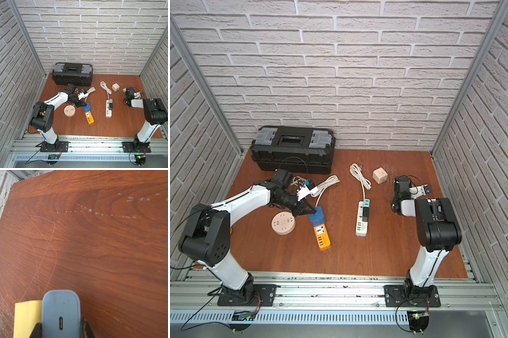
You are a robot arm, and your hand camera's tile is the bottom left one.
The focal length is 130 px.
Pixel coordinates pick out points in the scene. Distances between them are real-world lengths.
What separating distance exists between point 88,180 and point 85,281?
0.127 m

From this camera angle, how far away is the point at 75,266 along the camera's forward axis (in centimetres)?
15.5

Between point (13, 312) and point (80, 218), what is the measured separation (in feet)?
0.547

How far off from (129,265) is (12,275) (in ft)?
0.637

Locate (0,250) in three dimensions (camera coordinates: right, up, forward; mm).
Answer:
(-189, 6, 272)

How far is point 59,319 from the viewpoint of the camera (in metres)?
0.087

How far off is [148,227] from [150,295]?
0.180 ft

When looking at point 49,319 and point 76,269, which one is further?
point 76,269

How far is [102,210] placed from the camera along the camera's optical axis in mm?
158

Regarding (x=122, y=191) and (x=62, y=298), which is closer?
(x=62, y=298)

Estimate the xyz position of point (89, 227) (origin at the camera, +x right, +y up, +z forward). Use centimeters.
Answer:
(0.5, 3.0, 16.1)

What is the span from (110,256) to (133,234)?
0.028m

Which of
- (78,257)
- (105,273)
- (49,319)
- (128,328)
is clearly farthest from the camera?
(78,257)

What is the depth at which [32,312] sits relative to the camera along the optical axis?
0.136 m

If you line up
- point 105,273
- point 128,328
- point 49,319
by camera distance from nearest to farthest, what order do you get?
point 49,319
point 128,328
point 105,273

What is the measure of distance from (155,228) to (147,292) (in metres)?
0.051

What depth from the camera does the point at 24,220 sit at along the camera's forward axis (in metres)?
0.249

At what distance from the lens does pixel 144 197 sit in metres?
0.137

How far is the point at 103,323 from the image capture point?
12.3cm

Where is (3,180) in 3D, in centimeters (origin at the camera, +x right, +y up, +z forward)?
(-22.2, 18.8, 33.5)

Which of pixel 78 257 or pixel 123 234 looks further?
pixel 78 257

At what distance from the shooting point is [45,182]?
0.800 ft

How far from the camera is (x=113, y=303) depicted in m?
0.124
